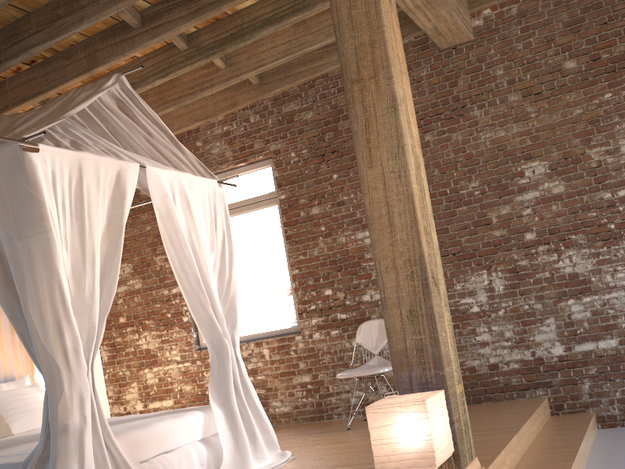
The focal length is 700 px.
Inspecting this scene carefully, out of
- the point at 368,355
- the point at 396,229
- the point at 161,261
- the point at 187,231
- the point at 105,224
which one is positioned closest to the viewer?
the point at 396,229

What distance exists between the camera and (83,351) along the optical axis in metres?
3.59

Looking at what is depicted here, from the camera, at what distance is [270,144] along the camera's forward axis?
7.06m

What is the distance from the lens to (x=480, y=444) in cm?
432

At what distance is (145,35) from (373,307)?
9.99 ft

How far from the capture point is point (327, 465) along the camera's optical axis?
450cm

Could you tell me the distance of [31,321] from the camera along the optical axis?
3.57m

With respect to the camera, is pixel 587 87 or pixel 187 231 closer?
pixel 187 231

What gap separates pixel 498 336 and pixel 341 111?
2576 mm

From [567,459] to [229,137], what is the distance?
462 cm

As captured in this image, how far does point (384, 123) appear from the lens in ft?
12.2

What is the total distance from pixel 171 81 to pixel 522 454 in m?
4.65

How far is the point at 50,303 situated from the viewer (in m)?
3.56

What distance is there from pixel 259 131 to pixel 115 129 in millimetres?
2401

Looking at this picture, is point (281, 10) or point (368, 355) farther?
point (368, 355)

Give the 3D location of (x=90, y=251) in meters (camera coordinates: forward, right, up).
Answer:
(3.83, -1.21, -0.09)

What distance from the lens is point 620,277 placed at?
554cm

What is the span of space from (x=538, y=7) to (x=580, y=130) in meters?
1.11

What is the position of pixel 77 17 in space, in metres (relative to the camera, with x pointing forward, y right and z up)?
(5.01, -1.63, 1.50)

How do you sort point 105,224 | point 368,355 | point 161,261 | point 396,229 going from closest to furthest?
point 396,229, point 105,224, point 368,355, point 161,261

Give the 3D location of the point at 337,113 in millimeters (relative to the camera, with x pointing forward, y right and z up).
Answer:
(6746, 239, 1154)

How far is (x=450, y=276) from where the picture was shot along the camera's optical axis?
6.17m

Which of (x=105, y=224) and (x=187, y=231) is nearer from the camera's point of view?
(x=105, y=224)
